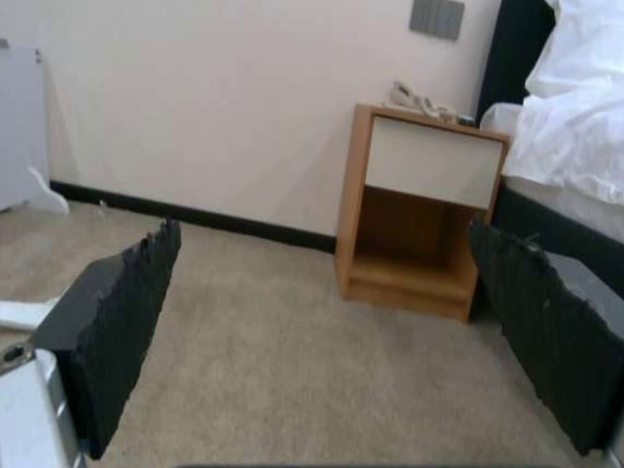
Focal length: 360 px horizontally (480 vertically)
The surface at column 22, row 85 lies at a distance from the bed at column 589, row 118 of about 161.1 cm.
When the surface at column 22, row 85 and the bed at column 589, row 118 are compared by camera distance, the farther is the surface at column 22, row 85.
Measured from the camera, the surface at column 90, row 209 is 129.2 cm away.
